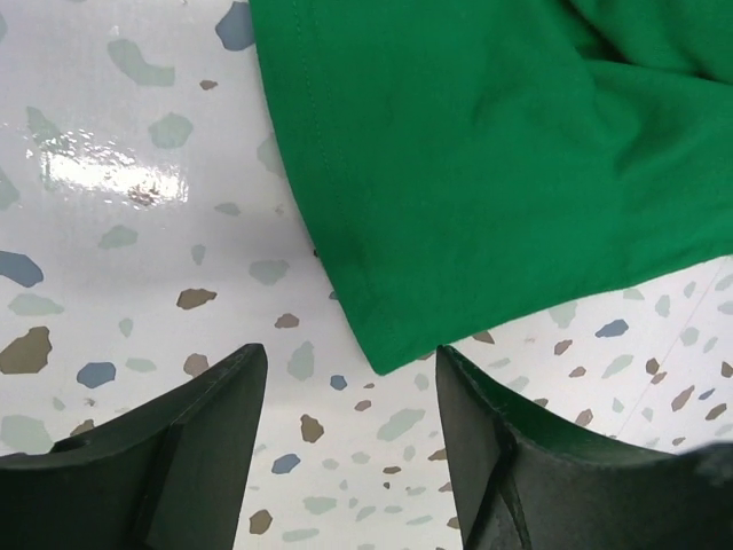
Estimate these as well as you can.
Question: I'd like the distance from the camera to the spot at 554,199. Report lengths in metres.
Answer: Roughly 0.191 metres

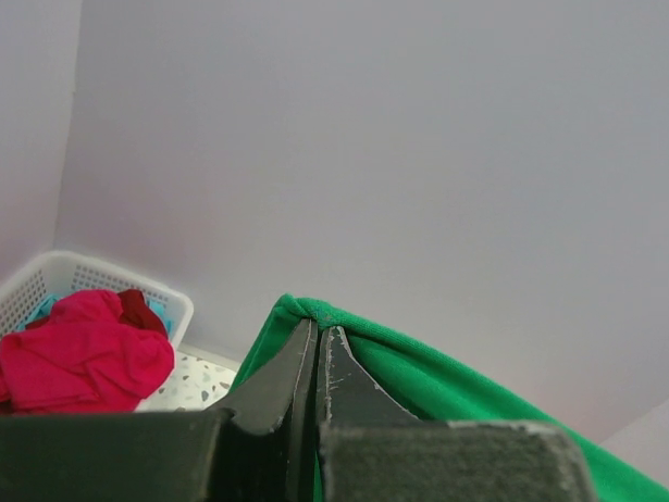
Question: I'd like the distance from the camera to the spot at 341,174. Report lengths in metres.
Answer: Roughly 0.622 metres

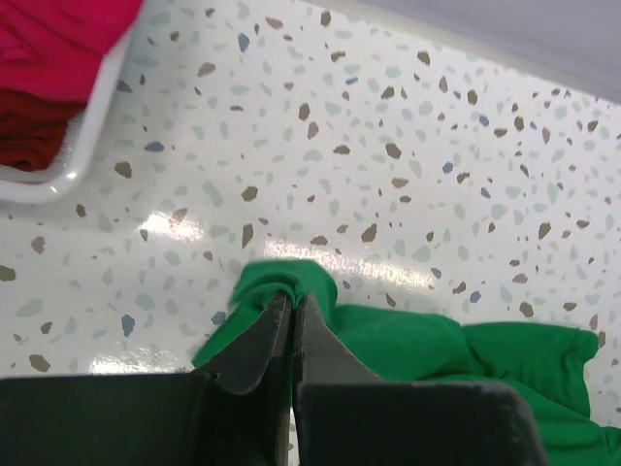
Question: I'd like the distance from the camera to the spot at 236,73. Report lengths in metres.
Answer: Roughly 0.419 metres

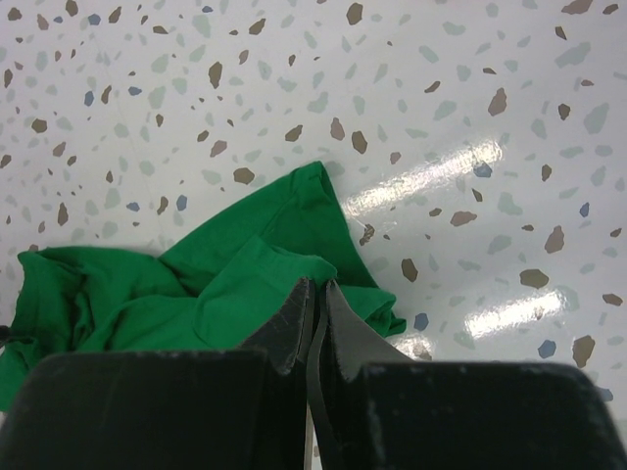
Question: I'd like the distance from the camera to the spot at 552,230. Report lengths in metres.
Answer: Roughly 0.304 metres

